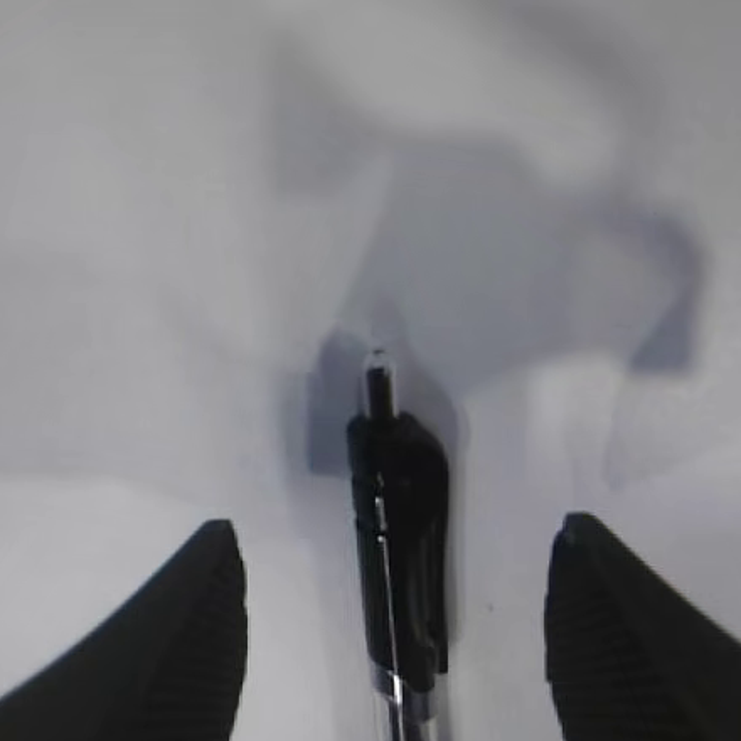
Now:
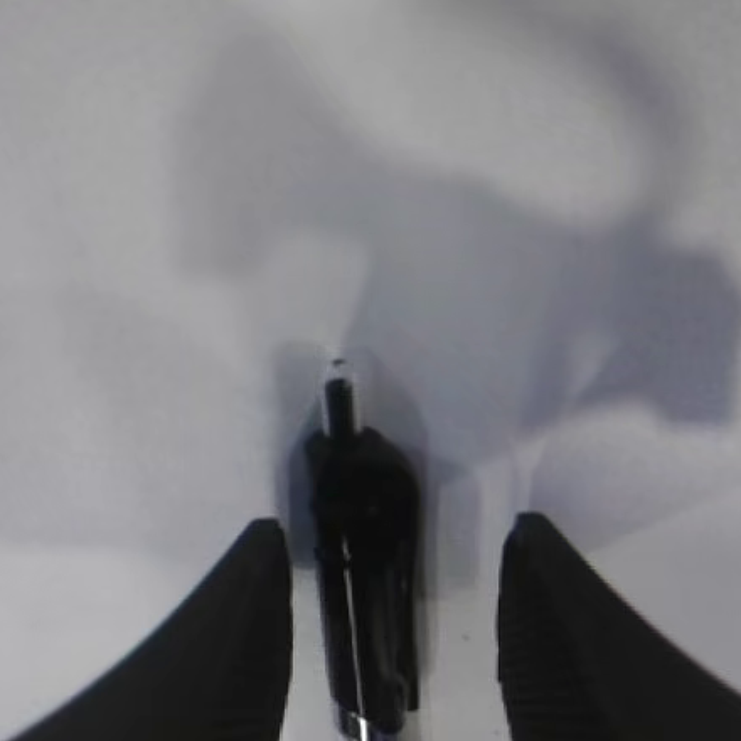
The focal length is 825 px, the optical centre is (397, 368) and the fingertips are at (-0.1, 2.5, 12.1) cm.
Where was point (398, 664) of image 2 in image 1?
[429, 629]
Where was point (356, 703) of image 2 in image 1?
[391, 662]
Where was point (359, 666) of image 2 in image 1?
[394, 628]
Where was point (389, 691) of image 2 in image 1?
[422, 653]
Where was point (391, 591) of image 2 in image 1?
[424, 561]
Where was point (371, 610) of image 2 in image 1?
[406, 578]
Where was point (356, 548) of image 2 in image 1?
[392, 520]
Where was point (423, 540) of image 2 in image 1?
[452, 516]
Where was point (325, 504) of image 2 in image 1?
[366, 480]
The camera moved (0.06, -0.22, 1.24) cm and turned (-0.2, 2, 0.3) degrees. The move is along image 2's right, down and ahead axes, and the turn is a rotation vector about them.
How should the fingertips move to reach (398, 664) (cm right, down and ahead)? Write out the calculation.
Same point in image 1: (429, 629)
Lens distortion: small
Corrected for the turn = (429, 629) rotated by (0.2, -2, -0.3) degrees = (402, 626)
Parallax in y = 626 − 664 = -38 px
Pixels from centre = 626 − 368 = 258 px
Depth = (focal length × move down − pixels from centre × move ahead) / parallax = (825 × (-0.22) − 258 × 1.24) / (-38) = (-181.5 − 319.92) / (-38) = -501.42 / (-38) = 13.2 cm
Right of the camera = (x − centre x) × depth / focal length = (398 − 397) × 13.2 / 825 = 0.0 cm
Down from the camera = (y − centre y) × depth / focal length = (664 − 368) × 13.2 / 825 = 4.7 cm
From the fingertips = (right, down, depth) − fingertips = (0.0, 4.7, 13.2) − (-0.1, 2.5, 12.1) = (0.1, 2.2, 1.1) cm
Would the fingertips close on that exact spot? no
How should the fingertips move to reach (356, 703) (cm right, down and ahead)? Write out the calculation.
Same point in image 1: (391, 662)
Lens distortion: small
Corrected for the turn = (391, 662) rotated by (0.2, -2, -0.3) degrees = (364, 659)
Parallax in y = 659 − 703 = -44 px
Pixels from centre = 659 − 368 = 291 px
Depth = (focal length × move down − pixels from centre × move ahead) / parallax = (825 × (-0.22) − 291 × 1.24) / (-44) = (-181.5 − 360.84) / (-44) = -542.34 / (-44) = 12.3 cm
Right of the camera = (x − centre x) × depth / focal length = (356 − 397) × 12.3 / 825 = -0.6 cm
Down from the camera = (y − centre y) × depth / focal length = (703 − 368) × 12.3 / 825 = 5.0 cm
From the fingertips = (right, down, depth) − fingertips = (-0.6, 5.0, 12.3) − (-0.1, 2.5, 12.1) = (-0.5, 2.5, 0.2) cm
Would the fingertips close on that exact spot? no
